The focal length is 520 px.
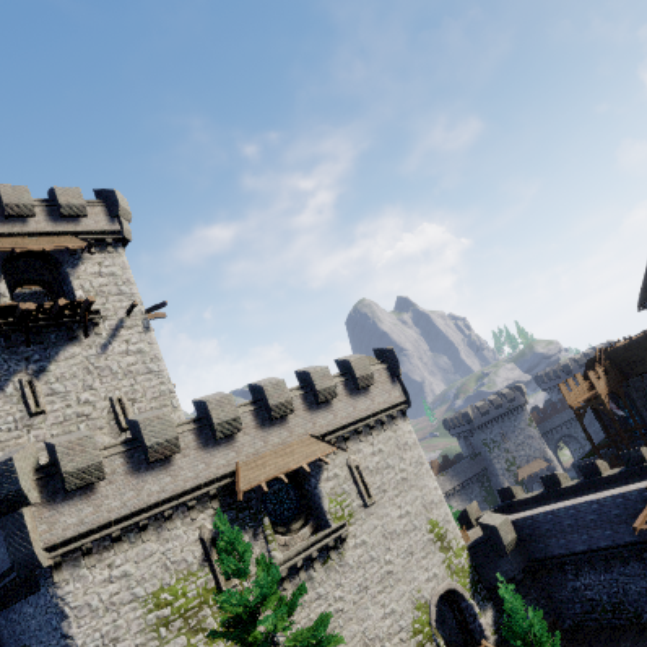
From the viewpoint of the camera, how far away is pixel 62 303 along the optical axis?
27.4m

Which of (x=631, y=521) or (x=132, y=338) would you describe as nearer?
(x=631, y=521)

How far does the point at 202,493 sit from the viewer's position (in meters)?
23.3

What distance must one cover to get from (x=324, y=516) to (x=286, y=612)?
761 centimetres

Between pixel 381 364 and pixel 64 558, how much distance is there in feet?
60.7

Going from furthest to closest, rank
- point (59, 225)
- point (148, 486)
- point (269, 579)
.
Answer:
point (59, 225) → point (148, 486) → point (269, 579)

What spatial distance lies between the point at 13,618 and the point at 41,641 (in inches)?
181

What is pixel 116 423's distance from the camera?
93.5ft

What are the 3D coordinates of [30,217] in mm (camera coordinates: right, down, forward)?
(-15384, -5710, 30298)

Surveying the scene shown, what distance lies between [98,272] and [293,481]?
16337 mm

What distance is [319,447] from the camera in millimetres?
26623

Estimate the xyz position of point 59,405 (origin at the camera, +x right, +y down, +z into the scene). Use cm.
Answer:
(-1258, 400, 2752)

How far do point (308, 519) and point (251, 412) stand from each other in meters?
6.09

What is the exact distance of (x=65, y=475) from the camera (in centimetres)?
2049

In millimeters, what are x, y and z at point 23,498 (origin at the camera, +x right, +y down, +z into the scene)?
(-10120, 6027, 19692)

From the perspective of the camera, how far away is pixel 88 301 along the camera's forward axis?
2822 cm

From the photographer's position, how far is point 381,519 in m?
27.8

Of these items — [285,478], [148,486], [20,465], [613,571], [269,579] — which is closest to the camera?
[269,579]

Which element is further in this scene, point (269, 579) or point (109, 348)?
point (109, 348)

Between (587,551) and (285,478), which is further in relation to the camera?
(587,551)

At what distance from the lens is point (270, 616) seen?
17.6 metres

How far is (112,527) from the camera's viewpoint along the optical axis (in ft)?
69.2

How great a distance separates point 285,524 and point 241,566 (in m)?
6.45
